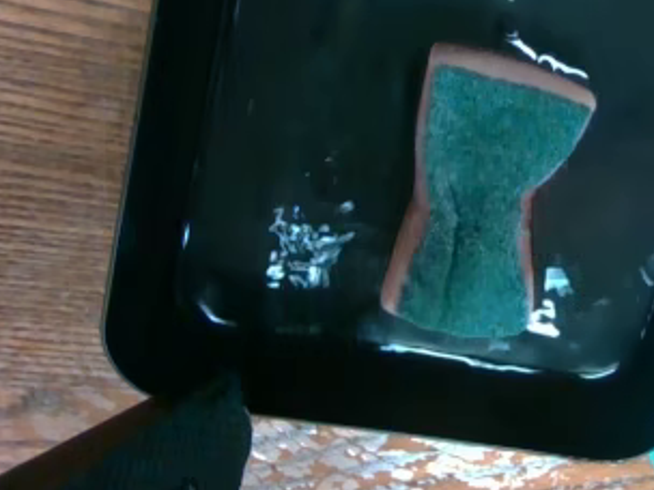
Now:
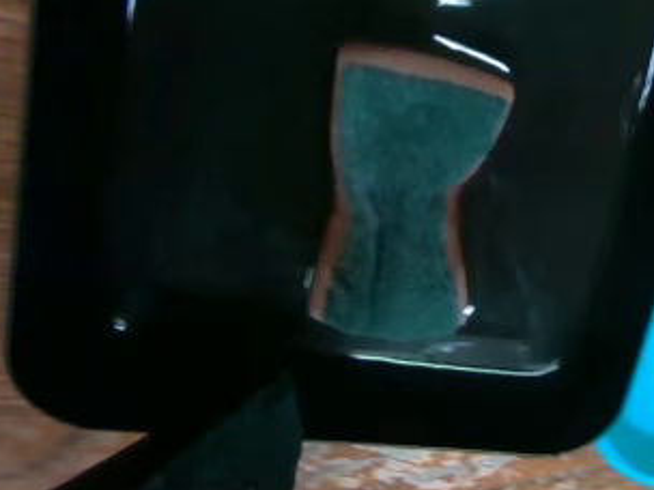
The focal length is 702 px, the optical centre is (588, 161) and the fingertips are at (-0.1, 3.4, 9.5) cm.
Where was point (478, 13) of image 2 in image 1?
[563, 22]
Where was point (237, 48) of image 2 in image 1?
[332, 44]
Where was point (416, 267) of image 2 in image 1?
[491, 267]
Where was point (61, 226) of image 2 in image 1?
[157, 207]
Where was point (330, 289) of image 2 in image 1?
[404, 283]
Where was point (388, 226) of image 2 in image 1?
[466, 225]
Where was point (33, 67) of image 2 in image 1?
[149, 53]
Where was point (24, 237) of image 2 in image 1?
[126, 215]
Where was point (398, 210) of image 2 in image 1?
[478, 210]
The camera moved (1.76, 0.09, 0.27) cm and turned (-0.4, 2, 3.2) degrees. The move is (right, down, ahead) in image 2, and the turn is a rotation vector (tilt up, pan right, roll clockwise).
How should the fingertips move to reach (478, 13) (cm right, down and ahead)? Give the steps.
Match in image 1: (563, 22)
Lens distortion: small
Without the rotation = (563, 22) rotated by (0.4, -2, -3.2) degrees = (530, 19)
Disparity in x = 530 - 478 = 52 px
Pixels from centre = 530 - 588 = -58 px
Depth = (focal length × move right - pixels from centre × move ahead) / disparity = (702 × 1.76 - (-58) × 0.27) / 52 = (1235.52 - (-15.66)) / 52 = 1251.18 / 52 = 24.1 cm
Right of the camera = (x - centre x) × depth / focal length = (478 - 588) × 24.1 / 702 = -3.8 cm
Down from the camera = (y - centre y) × depth / focal length = (13 - 161) × 24.1 / 702 = -5.1 cm
Offset = (right, down, depth) - fingertips = (-3.8, -5.1, 24.1) - (-0.1, 3.4, 9.5) = (-3.7, -8.5, 14.6) cm
If I closed now, would that point be between the fingertips? no
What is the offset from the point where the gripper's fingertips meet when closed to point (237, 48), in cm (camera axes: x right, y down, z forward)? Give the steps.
Match in image 1: (332, 44)
Lens distortion: small
Without the rotation = (332, 44) rotated by (0.4, -2, -3.2) degrees = (297, 53)
Disparity in x = 297 - 237 = 60 px
Pixels from centre = 297 - 588 = -291 px
Depth = (focal length × move right - pixels from centre × move ahead) / disparity = (702 × 1.76 - (-291) × 0.27) / 60 = (1235.52 - (-78.57)) / 60 = 1314.09 / 60 = 21.9 cm
Right of the camera = (x - centre x) × depth / focal length = (237 - 588) × 21.9 / 702 = -10.9 cm
Down from the camera = (y - centre y) × depth / focal length = (48 - 161) × 21.9 / 702 = -3.5 cm
Offset = (right, down, depth) - fingertips = (-10.9, -3.5, 21.9) - (-0.1, 3.4, 9.5) = (-10.8, -6.9, 12.4) cm
If I closed now, would that point be between the fingertips? no
